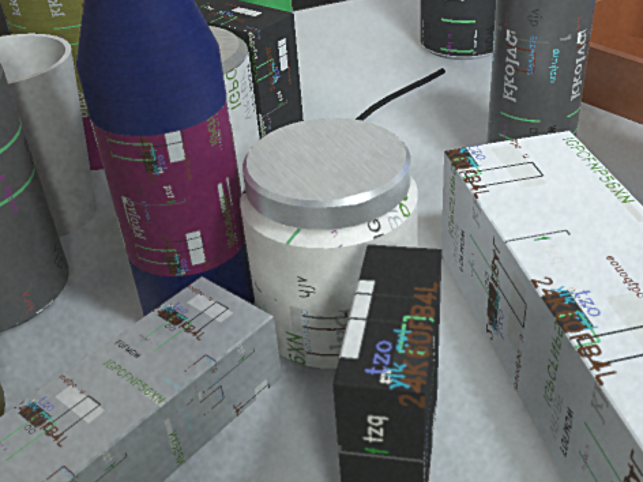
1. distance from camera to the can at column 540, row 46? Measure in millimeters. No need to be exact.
~403 mm
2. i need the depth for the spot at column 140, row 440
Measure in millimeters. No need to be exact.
~302 mm
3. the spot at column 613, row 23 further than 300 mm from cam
yep
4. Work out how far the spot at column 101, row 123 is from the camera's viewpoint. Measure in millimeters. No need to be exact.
~325 mm
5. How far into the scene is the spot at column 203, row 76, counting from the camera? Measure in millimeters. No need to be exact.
~319 mm
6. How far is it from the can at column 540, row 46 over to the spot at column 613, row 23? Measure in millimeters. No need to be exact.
~275 mm
